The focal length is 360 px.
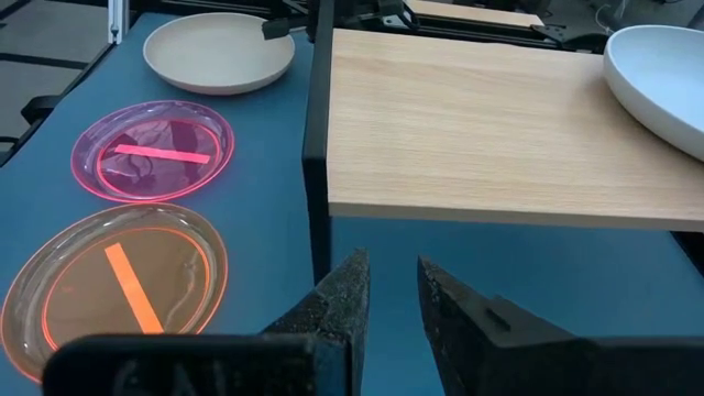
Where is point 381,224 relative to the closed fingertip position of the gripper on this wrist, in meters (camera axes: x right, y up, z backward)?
(0.017, -0.006, -0.247)

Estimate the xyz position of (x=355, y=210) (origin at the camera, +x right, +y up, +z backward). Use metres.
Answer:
(0.001, -0.005, -0.186)

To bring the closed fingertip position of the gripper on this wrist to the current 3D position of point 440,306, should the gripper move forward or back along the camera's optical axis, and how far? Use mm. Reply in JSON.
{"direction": "back", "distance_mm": 27}

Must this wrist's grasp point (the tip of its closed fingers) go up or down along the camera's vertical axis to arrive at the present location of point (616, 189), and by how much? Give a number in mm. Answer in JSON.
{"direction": "up", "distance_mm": 25}

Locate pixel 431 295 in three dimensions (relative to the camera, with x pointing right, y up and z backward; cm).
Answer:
(1.9, -2.3, -8.8)

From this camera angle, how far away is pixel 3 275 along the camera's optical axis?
0.919 feet

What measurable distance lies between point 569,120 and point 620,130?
37 millimetres

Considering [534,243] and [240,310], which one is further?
[534,243]

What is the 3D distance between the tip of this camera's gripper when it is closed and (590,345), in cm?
7.3

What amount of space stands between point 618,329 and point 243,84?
465mm

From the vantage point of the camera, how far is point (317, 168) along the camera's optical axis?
0.525ft

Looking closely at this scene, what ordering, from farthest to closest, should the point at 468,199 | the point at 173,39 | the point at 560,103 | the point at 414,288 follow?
the point at 173,39 > the point at 414,288 > the point at 560,103 > the point at 468,199

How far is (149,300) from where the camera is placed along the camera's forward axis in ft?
0.919

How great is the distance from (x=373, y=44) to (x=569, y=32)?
556mm

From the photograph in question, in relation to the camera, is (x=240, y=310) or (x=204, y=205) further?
(x=204, y=205)

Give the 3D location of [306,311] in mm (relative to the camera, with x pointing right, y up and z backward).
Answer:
(-9, -21, -67)

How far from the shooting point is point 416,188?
0.195 m

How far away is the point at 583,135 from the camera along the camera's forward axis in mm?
244

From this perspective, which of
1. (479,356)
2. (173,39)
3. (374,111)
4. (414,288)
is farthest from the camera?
(173,39)

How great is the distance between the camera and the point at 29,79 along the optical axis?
175.5 cm

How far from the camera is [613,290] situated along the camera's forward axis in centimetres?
33.4

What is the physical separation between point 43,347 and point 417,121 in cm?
30.2

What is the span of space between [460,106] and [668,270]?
0.299 meters

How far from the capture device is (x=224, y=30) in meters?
0.526

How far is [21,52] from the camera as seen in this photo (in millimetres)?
1893

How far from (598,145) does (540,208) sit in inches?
3.45

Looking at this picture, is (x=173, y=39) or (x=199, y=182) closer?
(x=199, y=182)
